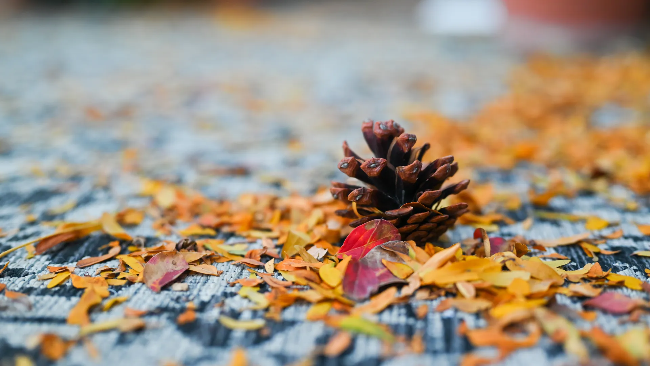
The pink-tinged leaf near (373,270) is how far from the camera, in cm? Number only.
26.0
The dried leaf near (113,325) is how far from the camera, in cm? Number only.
23.9
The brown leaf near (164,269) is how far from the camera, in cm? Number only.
27.1
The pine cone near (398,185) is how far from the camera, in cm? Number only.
28.5
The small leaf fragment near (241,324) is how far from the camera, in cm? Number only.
24.1
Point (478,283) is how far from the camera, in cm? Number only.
25.3
